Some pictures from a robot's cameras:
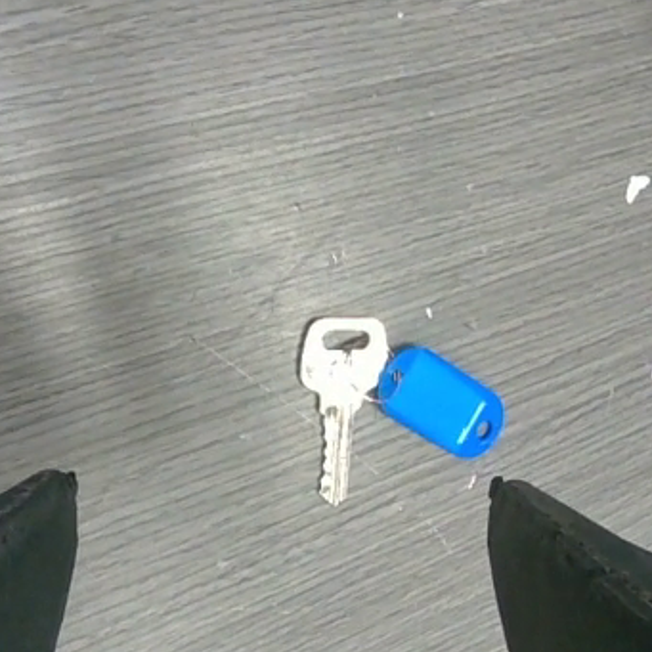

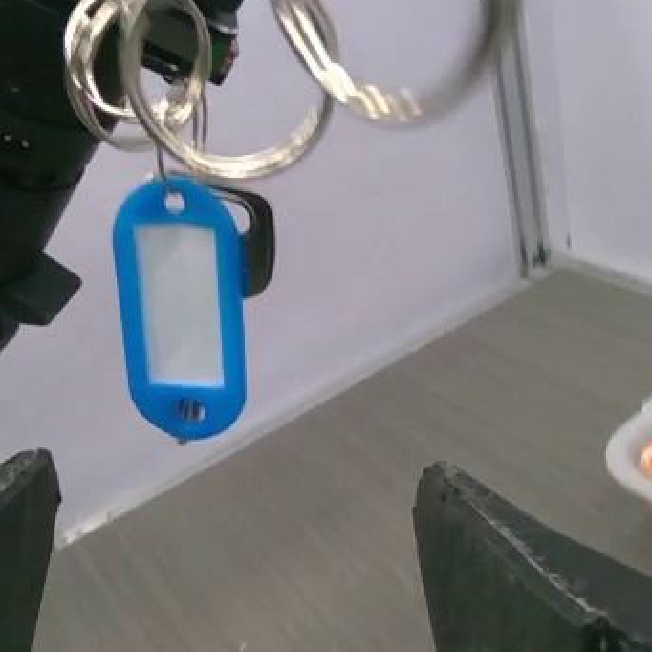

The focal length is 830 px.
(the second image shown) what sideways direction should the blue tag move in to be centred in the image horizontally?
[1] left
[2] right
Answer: 2
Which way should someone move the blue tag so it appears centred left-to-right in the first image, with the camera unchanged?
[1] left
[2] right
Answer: 1
